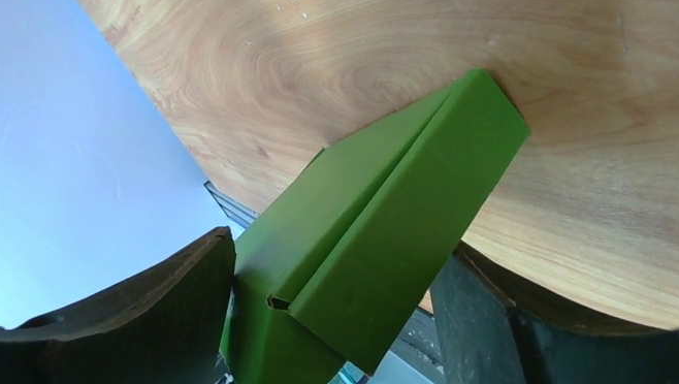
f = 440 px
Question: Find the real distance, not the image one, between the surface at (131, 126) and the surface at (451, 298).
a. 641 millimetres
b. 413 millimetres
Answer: a. 641 millimetres

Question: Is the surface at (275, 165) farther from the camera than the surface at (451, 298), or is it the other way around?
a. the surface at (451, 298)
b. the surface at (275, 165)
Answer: b. the surface at (275, 165)

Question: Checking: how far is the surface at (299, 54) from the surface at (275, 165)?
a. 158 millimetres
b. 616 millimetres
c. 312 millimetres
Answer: a. 158 millimetres

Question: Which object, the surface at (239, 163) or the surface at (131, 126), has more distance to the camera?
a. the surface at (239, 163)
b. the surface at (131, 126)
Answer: b. the surface at (131, 126)

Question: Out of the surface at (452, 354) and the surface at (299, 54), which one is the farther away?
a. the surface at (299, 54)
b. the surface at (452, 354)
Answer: a. the surface at (299, 54)

